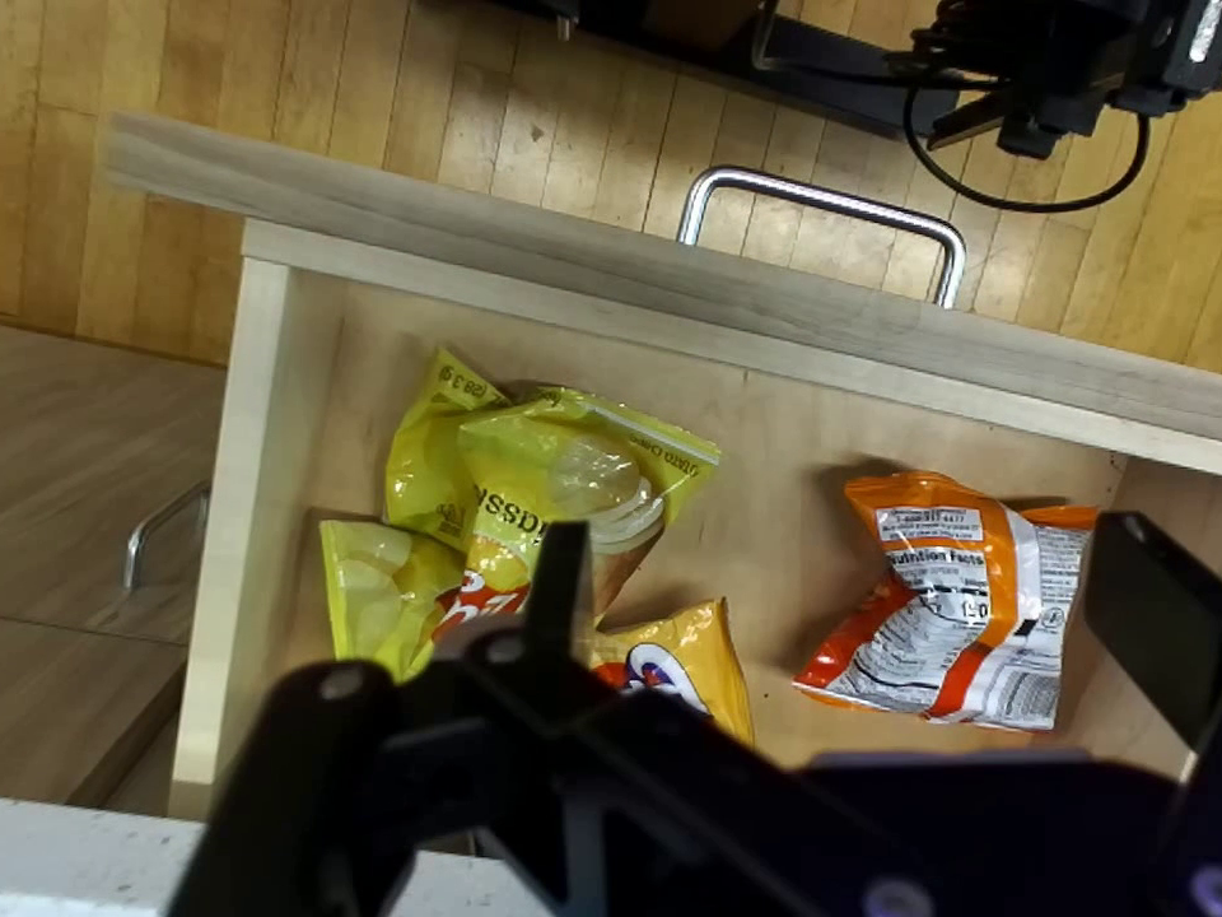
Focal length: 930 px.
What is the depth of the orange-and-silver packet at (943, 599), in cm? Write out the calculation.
Actual size ≈ 9.5 cm
Edges: (921, 714), (966, 488)
Size in pixels = √((966 − 921)² + (714 − 488)²) = 230 px
Depth = focal length × actual size / size in pixels = 930 × 9.5 / 230 = 38.4 cm
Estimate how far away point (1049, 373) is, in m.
0.286
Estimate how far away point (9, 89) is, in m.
0.946
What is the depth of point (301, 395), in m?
0.321
